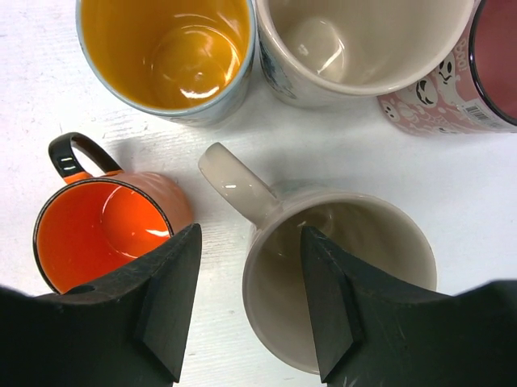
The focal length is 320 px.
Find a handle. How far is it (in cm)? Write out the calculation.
Position in the image: (236, 183)
Opposite edges: (224, 197), (249, 170)
Size in the image = sqrt((249 - 224)^2 + (197 - 170)^2) = 37 px
Actual size: about 1.9 cm
Distance from the camera = focal length * actual size / size in the image = 320 * 1.9 / 37 = 16.4 cm
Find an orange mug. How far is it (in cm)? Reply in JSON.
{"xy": [99, 223], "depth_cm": 26.3}
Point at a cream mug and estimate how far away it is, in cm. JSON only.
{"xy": [283, 304], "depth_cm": 19.6}
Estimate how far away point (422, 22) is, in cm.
15.5
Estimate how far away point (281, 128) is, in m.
0.27
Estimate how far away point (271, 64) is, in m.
0.17
